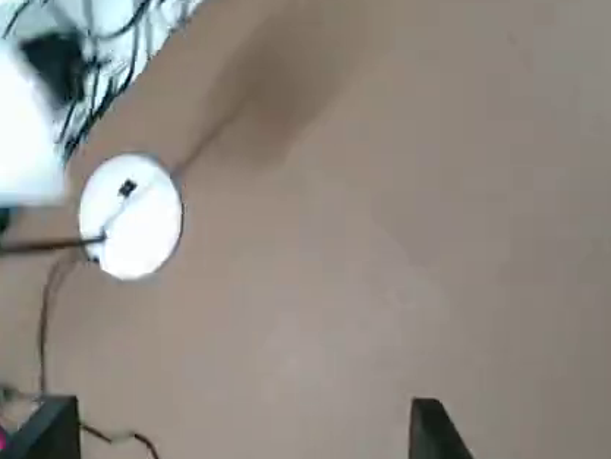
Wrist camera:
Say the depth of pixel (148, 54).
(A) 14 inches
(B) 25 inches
(B)
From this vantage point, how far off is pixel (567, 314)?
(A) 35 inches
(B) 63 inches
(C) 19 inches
(C)
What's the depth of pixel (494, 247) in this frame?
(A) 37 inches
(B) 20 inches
(B)
